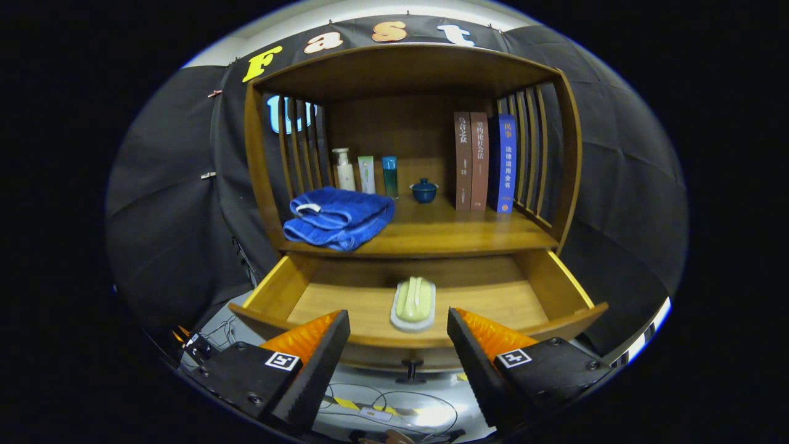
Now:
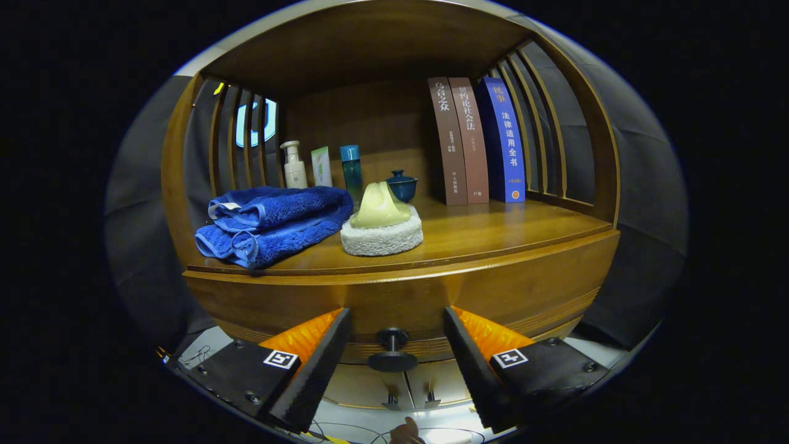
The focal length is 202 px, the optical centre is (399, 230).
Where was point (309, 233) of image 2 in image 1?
[373, 229]
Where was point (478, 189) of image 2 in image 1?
[479, 201]
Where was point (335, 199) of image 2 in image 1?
[385, 205]
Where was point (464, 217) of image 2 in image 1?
[466, 223]
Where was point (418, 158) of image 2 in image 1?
[440, 165]
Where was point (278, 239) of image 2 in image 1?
[360, 234]
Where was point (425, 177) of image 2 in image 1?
[443, 181]
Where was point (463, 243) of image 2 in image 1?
[457, 242]
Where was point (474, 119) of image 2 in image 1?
[484, 150]
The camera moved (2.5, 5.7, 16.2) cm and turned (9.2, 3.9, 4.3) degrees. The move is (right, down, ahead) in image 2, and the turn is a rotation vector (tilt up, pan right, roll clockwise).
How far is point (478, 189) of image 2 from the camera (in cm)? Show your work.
Same point in image 1: (479, 201)
Lens distortion: too large to triangulate
Estimated depth ~ 30.6 cm
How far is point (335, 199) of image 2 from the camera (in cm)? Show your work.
Same point in image 1: (385, 205)
Lens distortion: small
Without the rotation = (385, 205) rotated by (-9.2, -3.9, -4.3) degrees = (371, 239)
Shift in y = 239 - 199 = 40 px
Pixels from centre = 239 - 230 = 9 px
Depth = (focal length * move down - pixels from centre * move ahead) / shift = (202 * 5.7 - 9 * 16.2) / 40 = (1151.4 - 145.8) / 40 = 1005.6 / 40 = 25.1 cm
